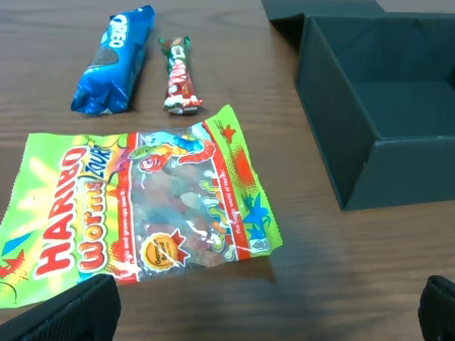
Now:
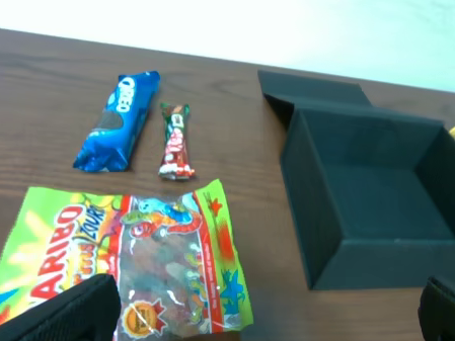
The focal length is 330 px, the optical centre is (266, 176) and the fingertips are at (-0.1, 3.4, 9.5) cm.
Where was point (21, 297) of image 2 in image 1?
[35, 241]
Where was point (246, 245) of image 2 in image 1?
[267, 171]
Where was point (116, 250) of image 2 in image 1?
[125, 185]
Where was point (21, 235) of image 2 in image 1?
[27, 181]
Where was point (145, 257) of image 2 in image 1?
[157, 190]
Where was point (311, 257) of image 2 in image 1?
[340, 176]
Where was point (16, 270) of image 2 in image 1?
[26, 215]
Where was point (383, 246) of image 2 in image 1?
[424, 143]
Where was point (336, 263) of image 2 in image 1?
[370, 170]
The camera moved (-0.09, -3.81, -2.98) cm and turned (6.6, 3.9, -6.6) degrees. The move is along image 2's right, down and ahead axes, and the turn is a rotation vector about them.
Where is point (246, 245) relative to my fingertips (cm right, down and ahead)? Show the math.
In image 1: (267, 171)
Lens distortion: small
Corrected for the turn = (267, 171) rotated by (-6.6, -3.9, 6.6) degrees = (243, 208)
Parallax in y = 208 - 245 = -37 px
Pixels from centre = 208 - 176 = 32 px
Depth = (focal length * move down - pixels from centre * move ahead) / parallax = (330 * (-3.81) - 32 * (-2.98)) / (-37) = (-1257.3 - (-95.36)) / (-37) = -1161.94 / (-37) = 31.4 cm
Right of the camera = (x - centre x) * depth / focal length = (246 - 266) * 31.4 / 330 = -1.9 cm
Down from the camera = (y - centre y) * depth / focal length = (245 - 176) * 31.4 / 330 = 6.6 cm
From the fingertips = (right, down, depth) - fingertips = (-1.9, 6.6, 31.4) - (-0.1, 3.4, 9.5) = (-1.8, 3.2, 21.9) cm
Is that point where the fingertips would close? no
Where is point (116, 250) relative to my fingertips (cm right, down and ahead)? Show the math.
In image 1: (125, 185)
Lens distortion: small
Corrected for the turn = (125, 185) rotated by (-6.6, -3.9, 6.6) degrees = (94, 206)
Parallax in y = 206 - 250 = -44 px
Pixels from centre = 206 - 176 = 30 px
Depth = (focal length * move down - pixels from centre * move ahead) / parallax = (330 * (-3.81) - 30 * (-2.98)) / (-44) = (-1257.3 - (-89.4)) / (-44) = -1167.9 / (-44) = 26.5 cm
Right of the camera = (x - centre x) * depth / focal length = (116 - 266) * 26.5 / 330 = -12.0 cm
Down from the camera = (y - centre y) * depth / focal length = (250 - 176) * 26.5 / 330 = 5.9 cm
From the fingertips = (right, down, depth) - fingertips = (-12.0, 5.9, 26.5) - (-0.1, 3.4, 9.5) = (-11.9, 2.5, 17.0) cm
Is that point where the fingertips would close? no
